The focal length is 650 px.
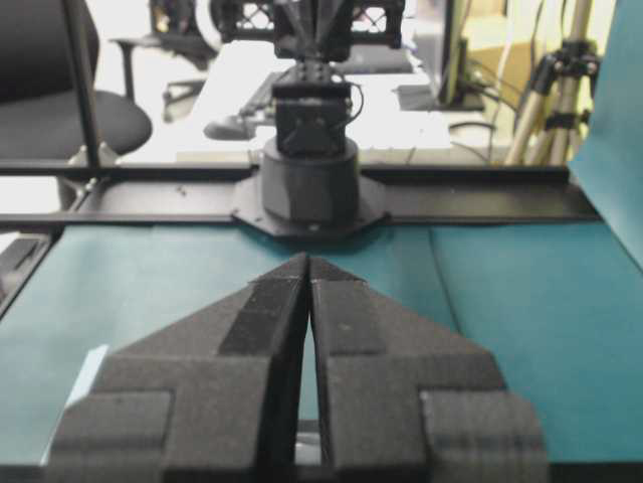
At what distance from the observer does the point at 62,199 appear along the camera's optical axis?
2.868 ft

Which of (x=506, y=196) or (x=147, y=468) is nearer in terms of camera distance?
(x=147, y=468)

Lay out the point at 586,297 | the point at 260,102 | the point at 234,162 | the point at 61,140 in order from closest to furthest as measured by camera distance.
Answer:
the point at 586,297 → the point at 234,162 → the point at 260,102 → the point at 61,140

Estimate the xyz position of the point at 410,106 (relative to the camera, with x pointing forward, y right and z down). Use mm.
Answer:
(1293, 184, -287)

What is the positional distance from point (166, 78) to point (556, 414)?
3.104 meters

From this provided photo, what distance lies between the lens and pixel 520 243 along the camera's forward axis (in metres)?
0.783

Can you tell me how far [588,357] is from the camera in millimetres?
596

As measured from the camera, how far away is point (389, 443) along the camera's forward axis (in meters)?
0.078

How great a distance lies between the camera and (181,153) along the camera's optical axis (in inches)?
40.99

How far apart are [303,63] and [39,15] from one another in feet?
4.554

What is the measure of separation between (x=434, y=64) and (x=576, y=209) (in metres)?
0.546

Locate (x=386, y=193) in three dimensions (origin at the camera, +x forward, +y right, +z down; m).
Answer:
(0.892, 0.094, -0.078)

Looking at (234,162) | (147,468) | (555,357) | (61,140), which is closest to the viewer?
(147,468)

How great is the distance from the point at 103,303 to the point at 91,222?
18.1 centimetres

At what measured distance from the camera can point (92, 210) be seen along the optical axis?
2.754 ft

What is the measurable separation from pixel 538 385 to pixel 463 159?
1.916ft

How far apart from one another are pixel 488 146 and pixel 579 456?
0.756m

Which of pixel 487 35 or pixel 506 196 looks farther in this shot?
pixel 487 35

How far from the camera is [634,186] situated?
75.4cm

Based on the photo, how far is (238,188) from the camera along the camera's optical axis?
840 mm

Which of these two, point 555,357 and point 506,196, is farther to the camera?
point 506,196

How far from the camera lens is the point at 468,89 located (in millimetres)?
1402

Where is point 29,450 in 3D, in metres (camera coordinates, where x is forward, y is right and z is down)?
(0.498, -0.220, 0.152)
